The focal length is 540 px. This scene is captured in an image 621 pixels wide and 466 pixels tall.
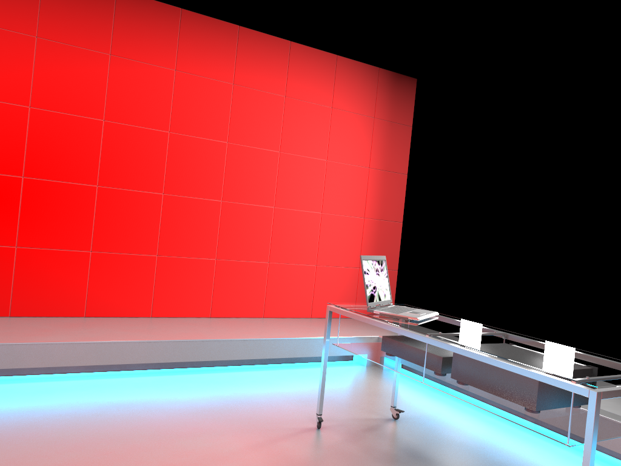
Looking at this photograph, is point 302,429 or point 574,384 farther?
point 302,429

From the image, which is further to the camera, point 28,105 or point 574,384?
point 28,105

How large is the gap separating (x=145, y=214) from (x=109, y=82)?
1.03 metres

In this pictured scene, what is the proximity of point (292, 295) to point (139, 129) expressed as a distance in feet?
6.47

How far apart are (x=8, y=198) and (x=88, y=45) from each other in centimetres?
126

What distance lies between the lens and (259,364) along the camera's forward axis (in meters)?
4.17

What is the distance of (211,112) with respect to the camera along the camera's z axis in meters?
4.49

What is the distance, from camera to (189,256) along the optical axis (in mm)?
4466

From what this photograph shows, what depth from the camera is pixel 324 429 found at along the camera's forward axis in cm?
294

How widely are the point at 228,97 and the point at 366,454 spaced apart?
3.10 m

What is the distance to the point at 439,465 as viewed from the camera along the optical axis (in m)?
2.62

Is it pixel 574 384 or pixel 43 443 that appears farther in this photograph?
pixel 43 443

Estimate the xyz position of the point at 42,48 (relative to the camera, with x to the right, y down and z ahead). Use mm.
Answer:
(-1915, -1318, 3839)

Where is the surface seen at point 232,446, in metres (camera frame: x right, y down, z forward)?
(-0.38, 1.03, 2.60)

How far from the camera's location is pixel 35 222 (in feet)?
12.7

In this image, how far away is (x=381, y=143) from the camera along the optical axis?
540cm

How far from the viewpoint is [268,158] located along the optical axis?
188 inches

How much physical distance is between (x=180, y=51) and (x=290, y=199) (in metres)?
1.56

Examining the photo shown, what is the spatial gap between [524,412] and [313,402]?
163cm

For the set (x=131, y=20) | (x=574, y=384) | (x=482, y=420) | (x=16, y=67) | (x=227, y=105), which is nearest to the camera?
(x=574, y=384)

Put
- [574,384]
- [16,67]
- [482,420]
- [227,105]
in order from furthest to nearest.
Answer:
1. [227,105]
2. [16,67]
3. [482,420]
4. [574,384]

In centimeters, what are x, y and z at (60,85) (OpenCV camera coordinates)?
(-182, -107, 391)

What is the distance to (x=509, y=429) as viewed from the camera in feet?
10.6
